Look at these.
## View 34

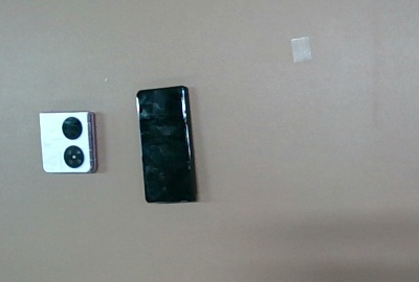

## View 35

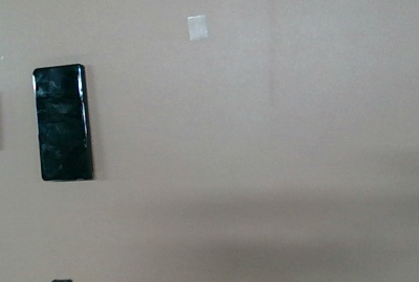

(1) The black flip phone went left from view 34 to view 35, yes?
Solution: yes
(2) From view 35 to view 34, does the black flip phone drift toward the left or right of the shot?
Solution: right
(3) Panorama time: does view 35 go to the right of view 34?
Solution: yes
